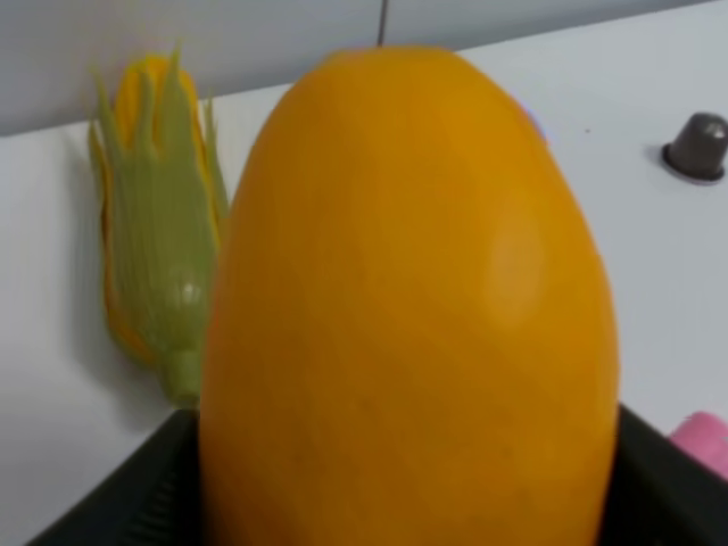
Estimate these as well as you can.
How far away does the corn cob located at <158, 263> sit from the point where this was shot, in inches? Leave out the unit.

8.2

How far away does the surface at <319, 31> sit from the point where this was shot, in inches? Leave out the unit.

13.9

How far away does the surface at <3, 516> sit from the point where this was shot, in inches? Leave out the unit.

7.2

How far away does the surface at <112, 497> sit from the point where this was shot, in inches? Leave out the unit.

3.3

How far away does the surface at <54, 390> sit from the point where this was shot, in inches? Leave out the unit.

8.4

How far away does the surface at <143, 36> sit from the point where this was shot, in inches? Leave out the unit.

12.2

